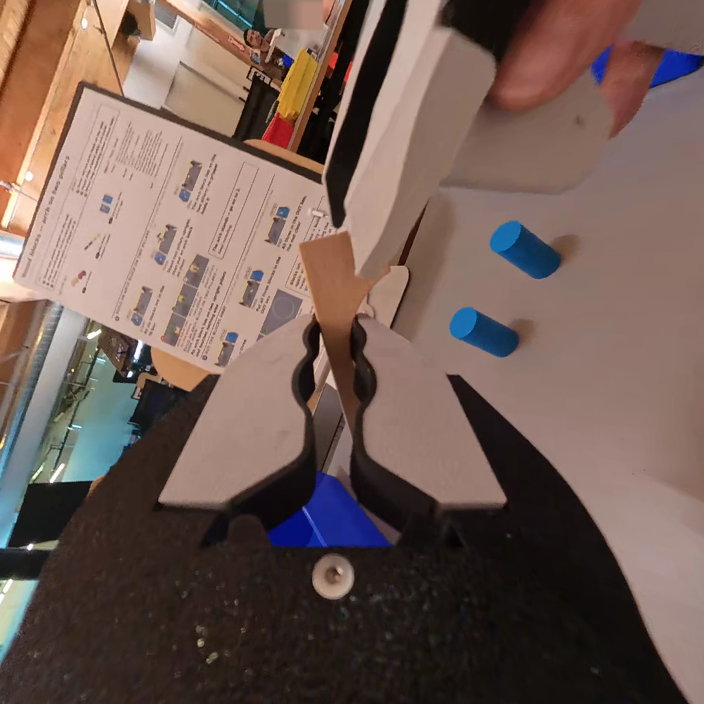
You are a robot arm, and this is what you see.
distance camera the plain wooden arch block at <332, 279>
roughly 116 mm
distance camera the spot at pixel <148, 428>
roughly 2977 mm
distance camera the spot at pixel <47, 180>
roughly 435 mm
distance camera the spot at pixel <263, 161>
roughly 424 mm
distance camera the spot at pixel <597, 483>
roughly 242 mm
